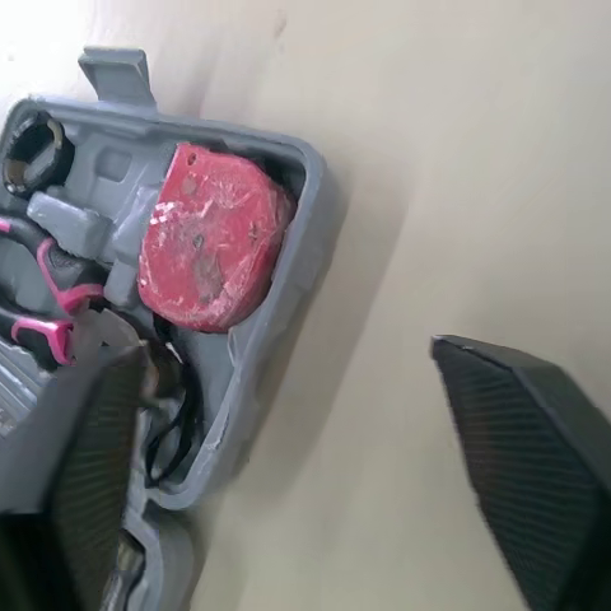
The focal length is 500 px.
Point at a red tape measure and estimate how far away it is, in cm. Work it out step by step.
Position in the image: (209, 242)
Edge pixels: (184, 326), (241, 157)
Size in pixels = √((241 - 184)² + (326 - 157)²) = 178 px
Real size ≈ 5.7 cm
Depth = focal length · real size / size in pixels = 500 · 5.7 / 178 = 16.0 cm
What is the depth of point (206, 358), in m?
0.17
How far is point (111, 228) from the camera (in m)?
0.21
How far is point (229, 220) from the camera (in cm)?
15.9
